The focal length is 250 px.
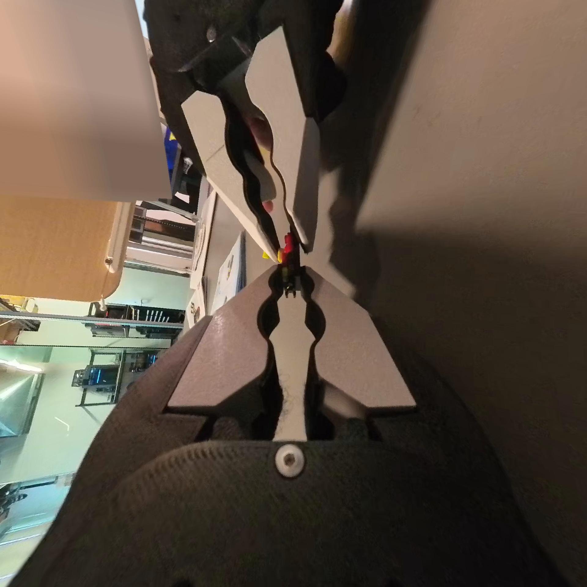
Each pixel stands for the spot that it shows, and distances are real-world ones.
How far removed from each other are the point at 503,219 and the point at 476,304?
0.095 feet

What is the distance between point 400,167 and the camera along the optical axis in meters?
0.120

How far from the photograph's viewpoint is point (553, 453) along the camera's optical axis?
64mm

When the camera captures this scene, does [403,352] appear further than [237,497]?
Yes

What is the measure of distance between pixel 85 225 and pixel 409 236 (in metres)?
0.598

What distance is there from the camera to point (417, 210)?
0.108 meters

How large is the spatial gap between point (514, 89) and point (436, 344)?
3.60 inches

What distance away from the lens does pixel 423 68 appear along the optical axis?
0.383 ft

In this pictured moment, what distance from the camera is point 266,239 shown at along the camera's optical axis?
140 mm

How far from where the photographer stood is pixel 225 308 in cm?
10.0

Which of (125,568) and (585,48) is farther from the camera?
(585,48)

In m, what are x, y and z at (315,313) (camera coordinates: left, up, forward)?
(-0.009, -0.008, 0.102)

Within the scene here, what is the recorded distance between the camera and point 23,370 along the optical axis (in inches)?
183.55

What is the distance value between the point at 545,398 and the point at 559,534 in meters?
0.032

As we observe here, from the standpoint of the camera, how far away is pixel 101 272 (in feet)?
1.554

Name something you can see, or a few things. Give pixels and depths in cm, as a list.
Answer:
- lego assembly (289, 276): 13.0 cm

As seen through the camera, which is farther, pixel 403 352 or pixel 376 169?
pixel 376 169

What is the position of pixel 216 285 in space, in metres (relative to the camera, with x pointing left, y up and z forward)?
(0.127, 0.013, 0.408)
